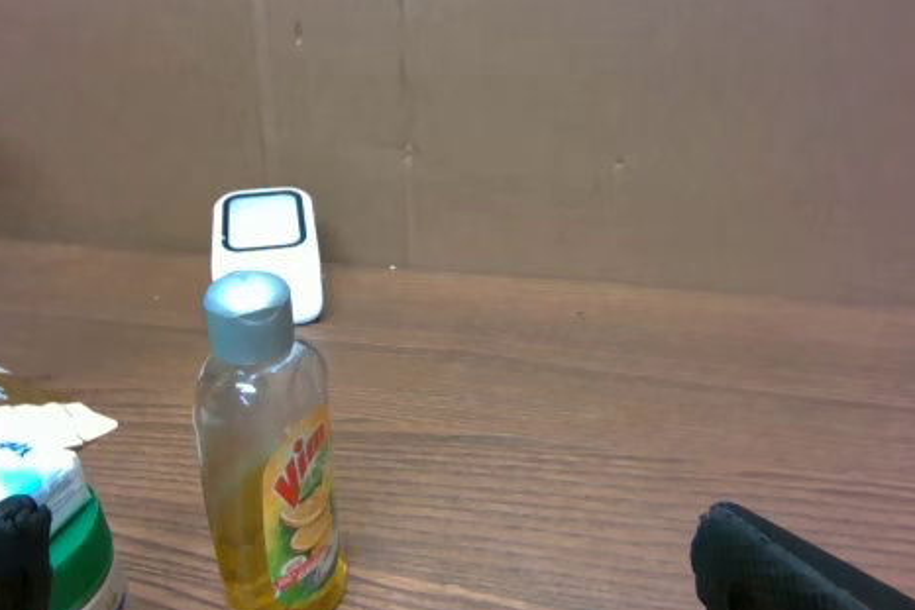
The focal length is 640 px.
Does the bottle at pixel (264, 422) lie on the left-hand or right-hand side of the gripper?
Left.
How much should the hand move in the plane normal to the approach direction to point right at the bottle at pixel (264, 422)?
Left by 0.048 m, then down by 0.068 m.
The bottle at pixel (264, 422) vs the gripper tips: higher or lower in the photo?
Higher.
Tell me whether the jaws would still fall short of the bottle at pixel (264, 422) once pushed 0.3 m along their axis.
No.
